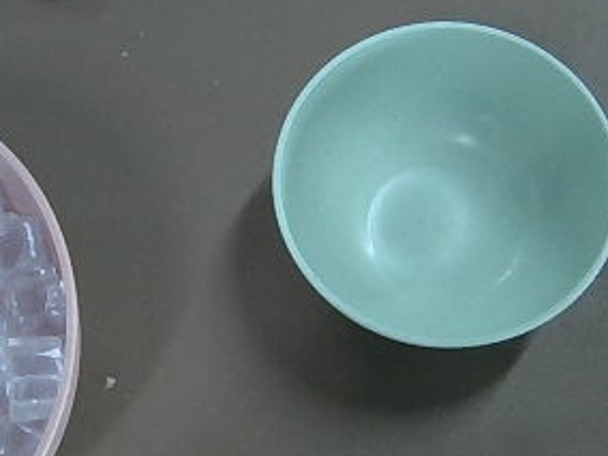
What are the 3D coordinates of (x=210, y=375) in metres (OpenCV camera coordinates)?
(-0.040, 0.064, 0.423)

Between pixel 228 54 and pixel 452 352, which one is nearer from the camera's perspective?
pixel 452 352

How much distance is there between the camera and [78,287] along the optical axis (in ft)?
1.438

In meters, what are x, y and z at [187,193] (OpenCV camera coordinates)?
(-0.053, -0.015, 0.452)

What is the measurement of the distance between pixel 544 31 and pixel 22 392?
289 mm

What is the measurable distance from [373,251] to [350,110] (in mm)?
61

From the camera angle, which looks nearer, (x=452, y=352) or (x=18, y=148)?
(x=452, y=352)

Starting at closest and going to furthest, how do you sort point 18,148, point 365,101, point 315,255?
point 315,255
point 365,101
point 18,148

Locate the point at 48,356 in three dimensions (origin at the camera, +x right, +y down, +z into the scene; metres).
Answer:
(-0.094, 0.047, 0.357)

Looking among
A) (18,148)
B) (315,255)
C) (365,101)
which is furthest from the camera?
(18,148)

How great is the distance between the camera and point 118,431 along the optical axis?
416 millimetres

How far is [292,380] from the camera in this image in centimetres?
42.2

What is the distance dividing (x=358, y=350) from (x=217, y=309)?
0.211 ft

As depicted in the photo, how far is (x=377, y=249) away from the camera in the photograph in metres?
0.432

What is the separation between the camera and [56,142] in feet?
1.515

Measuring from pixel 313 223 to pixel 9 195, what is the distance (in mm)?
123

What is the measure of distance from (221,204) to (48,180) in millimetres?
82

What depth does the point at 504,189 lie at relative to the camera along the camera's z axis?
0.434m

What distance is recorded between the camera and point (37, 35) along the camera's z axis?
48.1cm

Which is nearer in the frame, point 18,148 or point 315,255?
point 315,255

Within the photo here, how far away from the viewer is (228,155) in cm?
45.8

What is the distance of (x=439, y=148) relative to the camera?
1.451ft

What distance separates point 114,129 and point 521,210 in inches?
7.40
